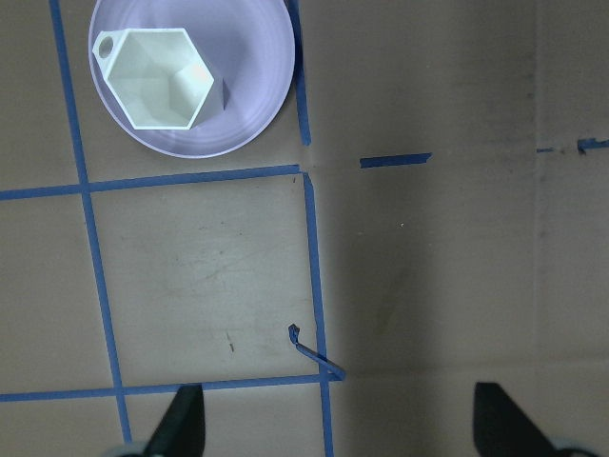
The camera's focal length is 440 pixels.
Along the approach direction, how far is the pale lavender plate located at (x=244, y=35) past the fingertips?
Approximately 0.293 metres.
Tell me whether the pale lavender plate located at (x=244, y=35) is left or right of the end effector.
The answer is left.
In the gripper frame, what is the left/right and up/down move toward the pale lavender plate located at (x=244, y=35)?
It's 0.074 metres left and 0.218 metres up.
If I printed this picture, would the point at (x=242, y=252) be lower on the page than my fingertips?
No.
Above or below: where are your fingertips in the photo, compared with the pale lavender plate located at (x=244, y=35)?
In the photo, the fingertips are below the pale lavender plate located at (x=244, y=35).
